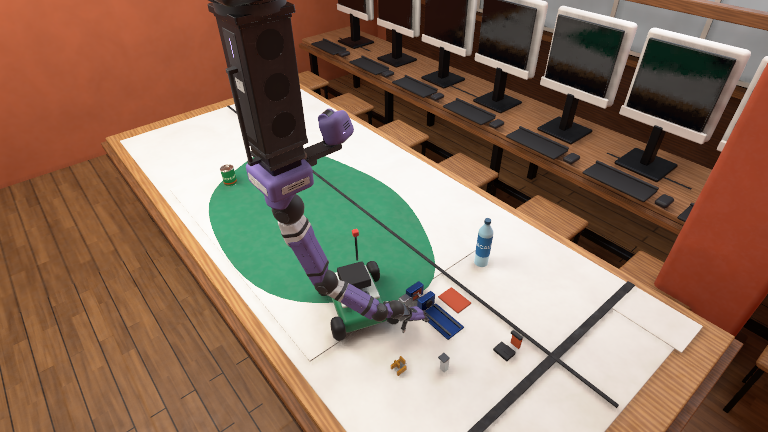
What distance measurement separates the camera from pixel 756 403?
8.934 ft

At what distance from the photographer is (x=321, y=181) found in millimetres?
3112

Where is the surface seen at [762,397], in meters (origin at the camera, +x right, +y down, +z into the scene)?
(2.234, 1.071, 2.751)

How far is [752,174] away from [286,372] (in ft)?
7.521

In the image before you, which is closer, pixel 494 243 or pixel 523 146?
pixel 494 243

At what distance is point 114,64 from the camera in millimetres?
4631

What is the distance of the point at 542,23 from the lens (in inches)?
137.44

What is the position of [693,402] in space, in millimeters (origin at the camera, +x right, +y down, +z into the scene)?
(1292, 779, 1946)

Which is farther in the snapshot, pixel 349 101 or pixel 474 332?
pixel 349 101

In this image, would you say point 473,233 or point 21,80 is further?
point 21,80

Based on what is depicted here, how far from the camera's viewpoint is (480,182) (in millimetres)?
3643

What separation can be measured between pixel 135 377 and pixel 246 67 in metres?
2.487

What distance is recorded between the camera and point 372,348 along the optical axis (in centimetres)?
210.6

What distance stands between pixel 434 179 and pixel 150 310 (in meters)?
2.214

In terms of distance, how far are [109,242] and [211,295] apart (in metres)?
2.021

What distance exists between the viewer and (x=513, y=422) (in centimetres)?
183.2

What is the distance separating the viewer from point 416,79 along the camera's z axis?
454.5 centimetres

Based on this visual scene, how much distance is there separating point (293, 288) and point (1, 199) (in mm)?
3756

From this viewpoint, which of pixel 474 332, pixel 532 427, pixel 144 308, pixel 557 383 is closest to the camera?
pixel 532 427

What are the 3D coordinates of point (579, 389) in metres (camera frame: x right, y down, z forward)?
(0.812, 0.721, 1.936)

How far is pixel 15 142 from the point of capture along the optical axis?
4413 millimetres

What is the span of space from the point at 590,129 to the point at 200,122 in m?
3.127

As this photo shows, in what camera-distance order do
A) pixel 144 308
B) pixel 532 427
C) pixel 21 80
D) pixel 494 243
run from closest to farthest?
pixel 532 427 → pixel 494 243 → pixel 144 308 → pixel 21 80
